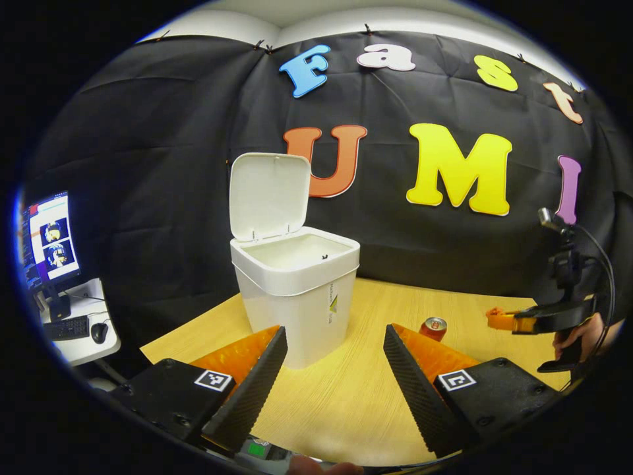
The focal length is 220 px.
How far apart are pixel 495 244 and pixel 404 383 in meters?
0.65

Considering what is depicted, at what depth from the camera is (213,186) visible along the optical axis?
2.518ft

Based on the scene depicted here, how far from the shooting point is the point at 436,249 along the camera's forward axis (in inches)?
22.99

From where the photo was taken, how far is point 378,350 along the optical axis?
0.40 m

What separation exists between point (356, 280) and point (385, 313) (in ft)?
0.68

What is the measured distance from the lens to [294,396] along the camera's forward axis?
27.9 centimetres

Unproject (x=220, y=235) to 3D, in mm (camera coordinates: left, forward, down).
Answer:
(413, 840, -10)

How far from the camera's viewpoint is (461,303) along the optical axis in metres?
0.53

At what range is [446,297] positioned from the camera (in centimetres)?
57.9

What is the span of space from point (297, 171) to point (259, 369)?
1.392ft

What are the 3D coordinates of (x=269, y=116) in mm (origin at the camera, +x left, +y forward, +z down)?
(204, 704, -548)

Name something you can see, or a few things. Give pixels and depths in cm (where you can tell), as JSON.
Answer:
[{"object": "white bin", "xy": [295, 290], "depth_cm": 28.5}, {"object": "monitor", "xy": [49, 238]}, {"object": "lid", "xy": [268, 194], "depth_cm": 41.1}]

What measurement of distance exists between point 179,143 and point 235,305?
70.1 cm

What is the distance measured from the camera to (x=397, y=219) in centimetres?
61.7

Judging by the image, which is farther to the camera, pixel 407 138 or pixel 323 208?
pixel 323 208

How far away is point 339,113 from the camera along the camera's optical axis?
0.62 metres

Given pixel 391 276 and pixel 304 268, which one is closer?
pixel 304 268
